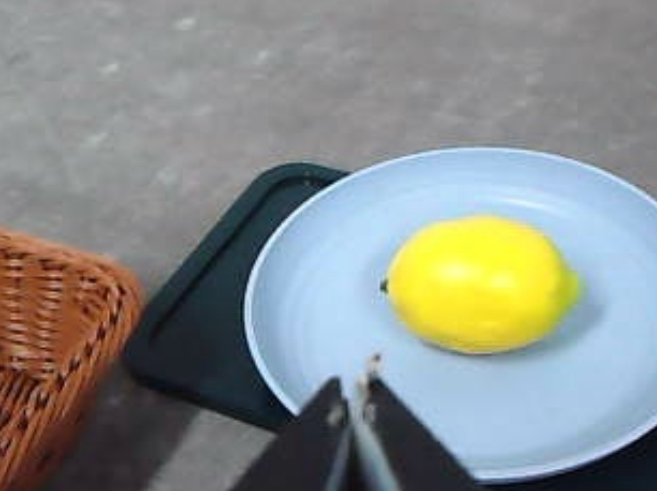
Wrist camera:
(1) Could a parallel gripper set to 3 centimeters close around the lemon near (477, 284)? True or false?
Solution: false
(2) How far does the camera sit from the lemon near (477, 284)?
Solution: Roughly 38.5 centimeters from the viewpoint.
